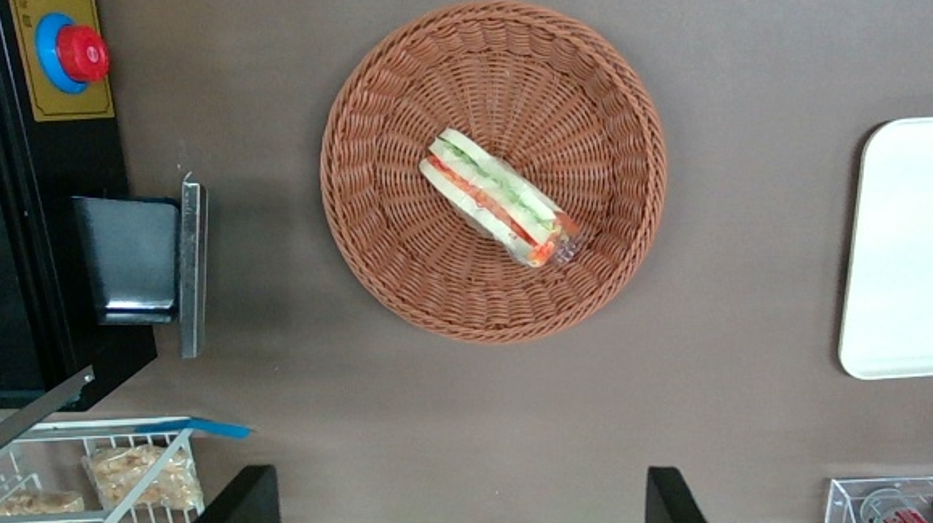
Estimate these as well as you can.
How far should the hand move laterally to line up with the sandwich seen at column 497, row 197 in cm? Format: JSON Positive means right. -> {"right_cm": 0.1}
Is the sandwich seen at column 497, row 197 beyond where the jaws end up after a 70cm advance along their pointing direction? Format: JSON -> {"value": false}
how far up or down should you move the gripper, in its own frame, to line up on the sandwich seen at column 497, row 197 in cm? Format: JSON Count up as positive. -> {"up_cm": 5.9}
